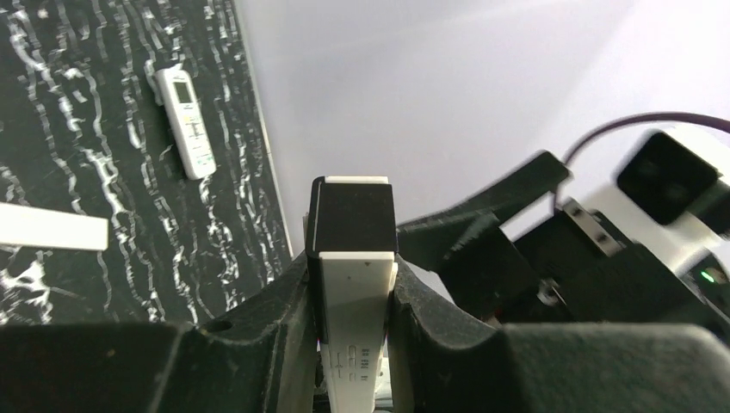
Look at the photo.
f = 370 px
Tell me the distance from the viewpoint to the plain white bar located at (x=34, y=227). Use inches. 10.8
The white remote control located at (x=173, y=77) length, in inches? 5.2
